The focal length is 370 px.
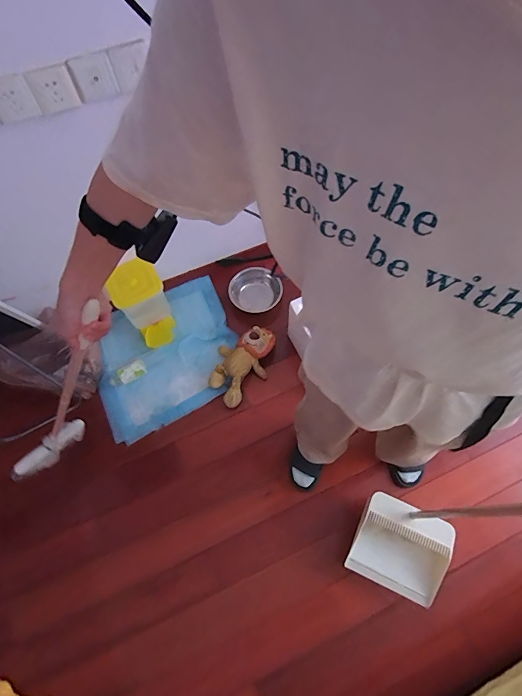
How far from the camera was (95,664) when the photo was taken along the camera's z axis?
3.520 feet

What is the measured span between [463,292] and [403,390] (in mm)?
220

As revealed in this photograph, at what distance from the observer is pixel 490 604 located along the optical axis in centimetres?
109.8

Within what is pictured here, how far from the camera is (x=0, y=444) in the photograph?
133.8cm

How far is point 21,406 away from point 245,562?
1.05 m

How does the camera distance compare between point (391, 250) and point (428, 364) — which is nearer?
point (391, 250)

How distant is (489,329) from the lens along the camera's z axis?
0.25 m

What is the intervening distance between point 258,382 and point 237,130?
1.17m

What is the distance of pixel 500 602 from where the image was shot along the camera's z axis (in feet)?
3.60

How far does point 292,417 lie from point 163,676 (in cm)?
84.2

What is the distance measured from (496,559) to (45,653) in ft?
4.62

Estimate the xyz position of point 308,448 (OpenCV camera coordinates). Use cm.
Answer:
(15.5, 32.3, 118.3)

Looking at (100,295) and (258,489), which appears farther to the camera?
(258,489)

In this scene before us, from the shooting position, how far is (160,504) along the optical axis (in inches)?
48.47

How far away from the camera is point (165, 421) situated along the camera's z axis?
1.33m

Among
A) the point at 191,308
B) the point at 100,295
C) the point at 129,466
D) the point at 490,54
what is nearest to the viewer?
the point at 490,54

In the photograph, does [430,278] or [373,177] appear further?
[430,278]

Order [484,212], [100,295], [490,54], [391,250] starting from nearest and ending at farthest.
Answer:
[490,54] → [484,212] → [391,250] → [100,295]

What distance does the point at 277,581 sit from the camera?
3.692 ft

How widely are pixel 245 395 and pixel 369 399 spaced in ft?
2.99

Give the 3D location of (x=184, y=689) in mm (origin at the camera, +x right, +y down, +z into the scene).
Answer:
(-217, 966, 1038)

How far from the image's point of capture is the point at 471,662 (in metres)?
1.01

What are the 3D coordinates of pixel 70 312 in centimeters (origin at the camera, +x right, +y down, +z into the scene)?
(-25.7, -4.8, 49.6)
